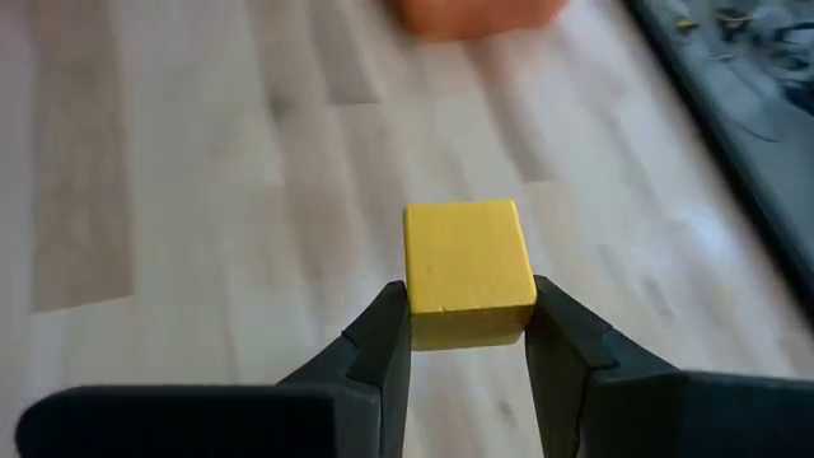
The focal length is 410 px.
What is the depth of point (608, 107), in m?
0.394
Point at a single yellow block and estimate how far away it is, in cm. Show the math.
Pixel: (467, 258)
Endpoints: (467, 202), (473, 346)
Size in the image = sqrt((473 - 467)**2 + (346 - 202)**2) = 144 px
True size ~ 3.7 cm
Distance from the camera = focal length * true size / size in the image = 410 * 3.7 / 144 = 10.5 cm
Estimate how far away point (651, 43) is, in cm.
45.9
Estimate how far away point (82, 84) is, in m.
0.258
